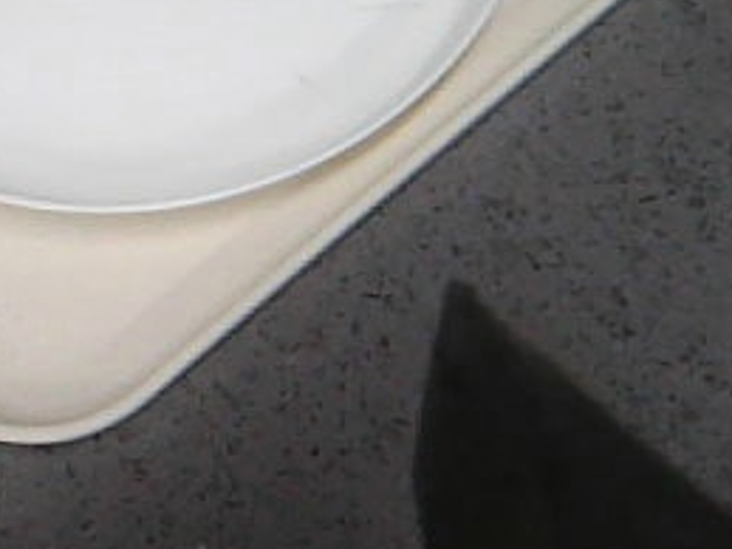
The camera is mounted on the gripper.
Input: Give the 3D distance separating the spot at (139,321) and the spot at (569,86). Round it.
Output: About 11 centimeters
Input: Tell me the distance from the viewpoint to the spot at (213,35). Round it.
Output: About 31 centimeters
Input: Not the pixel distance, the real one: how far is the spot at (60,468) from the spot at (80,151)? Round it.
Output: About 7 centimeters
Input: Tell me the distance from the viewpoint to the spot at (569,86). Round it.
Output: About 31 centimeters
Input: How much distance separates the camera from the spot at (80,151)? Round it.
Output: About 30 centimeters
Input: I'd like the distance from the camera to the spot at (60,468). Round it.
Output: About 28 centimeters
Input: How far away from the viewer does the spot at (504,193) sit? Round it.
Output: About 30 centimeters
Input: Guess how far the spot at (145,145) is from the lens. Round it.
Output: About 30 centimeters
